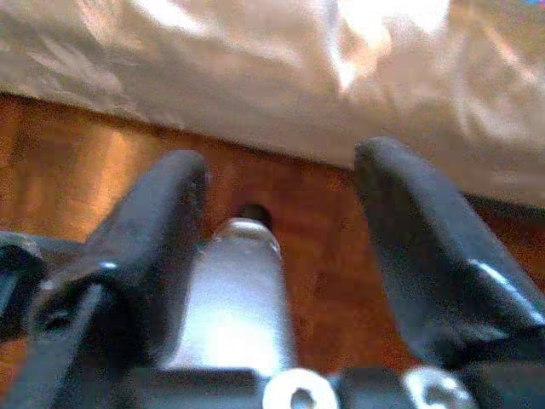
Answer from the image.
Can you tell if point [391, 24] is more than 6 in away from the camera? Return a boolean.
true
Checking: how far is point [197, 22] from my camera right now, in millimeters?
roughly 249 mm
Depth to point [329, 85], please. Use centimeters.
roughly 27 cm
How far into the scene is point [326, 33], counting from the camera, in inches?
roughly 10 in
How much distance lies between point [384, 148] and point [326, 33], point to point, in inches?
roughly 8 in
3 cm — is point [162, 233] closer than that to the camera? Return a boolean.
false
